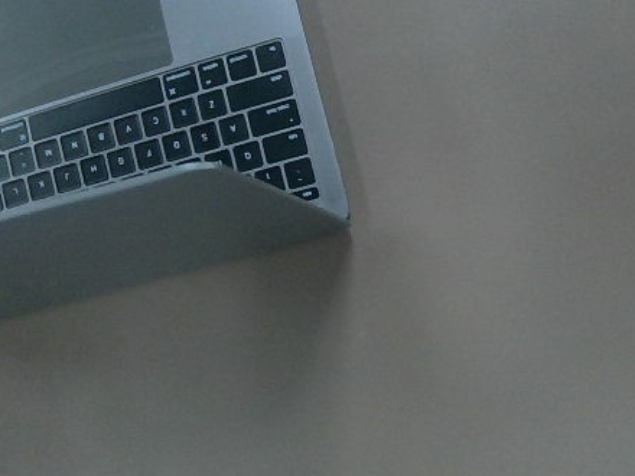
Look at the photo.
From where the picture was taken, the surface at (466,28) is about 38.7 centimeters away.
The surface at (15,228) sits 22.1 centimeters from the camera.
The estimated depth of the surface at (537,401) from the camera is 38.2 centimeters.
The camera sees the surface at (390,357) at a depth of 40.1 centimeters.
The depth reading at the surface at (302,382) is 41.4 centimeters.
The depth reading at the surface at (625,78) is 36.6 centimeters.
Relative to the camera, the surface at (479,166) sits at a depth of 38.6 centimeters.
